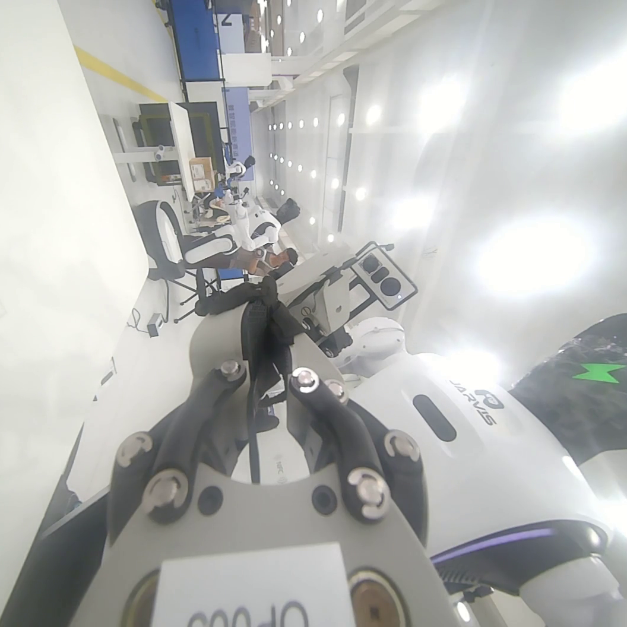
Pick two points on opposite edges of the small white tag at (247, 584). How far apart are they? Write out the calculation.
True size ≈ 3.4 cm
Endpoints: (158, 584), (347, 584)
Apparent size = 347 - 158 = 189 px
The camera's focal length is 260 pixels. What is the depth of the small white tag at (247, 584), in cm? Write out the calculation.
Depth = focal length * true size / apparent size = 260 * 3.4 / 189 = 4.7 cm
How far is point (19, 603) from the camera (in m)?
0.436
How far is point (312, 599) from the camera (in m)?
0.046
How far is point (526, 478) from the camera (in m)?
0.302
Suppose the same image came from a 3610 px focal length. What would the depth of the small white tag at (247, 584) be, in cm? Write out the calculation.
Depth = focal length * true size / apparent size = 3610 * 3.4 / 189 = 64.9 cm
